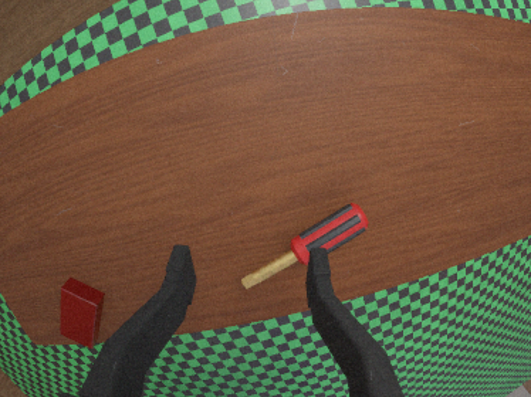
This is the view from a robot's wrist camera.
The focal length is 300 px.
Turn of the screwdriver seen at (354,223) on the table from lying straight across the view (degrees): 32
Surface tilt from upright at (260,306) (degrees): 90
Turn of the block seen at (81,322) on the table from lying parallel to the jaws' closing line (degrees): 65
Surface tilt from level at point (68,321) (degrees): 1
